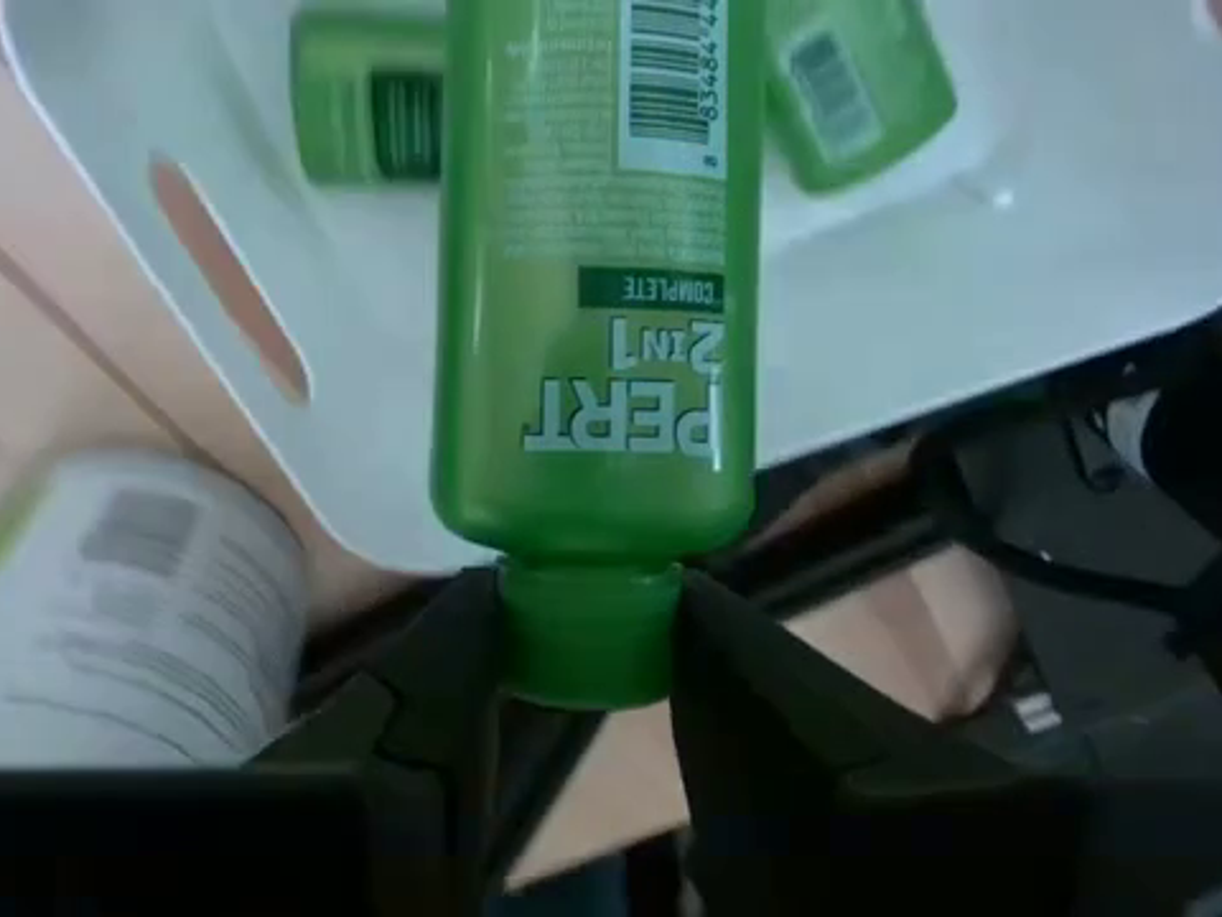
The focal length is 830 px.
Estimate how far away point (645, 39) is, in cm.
8.6
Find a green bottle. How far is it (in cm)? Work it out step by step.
Position in the image: (596, 340)
Endpoints: (438, 348), (754, 356)
Apparent span = √((754 − 438)² + (356 − 348)²) = 316 px
Actual span ≈ 3.5 cm
Depth = focal length × actual span / apparent span = 830 × 3.5 / 316 = 9.2 cm
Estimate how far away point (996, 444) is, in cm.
23.3
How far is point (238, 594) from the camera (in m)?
0.23
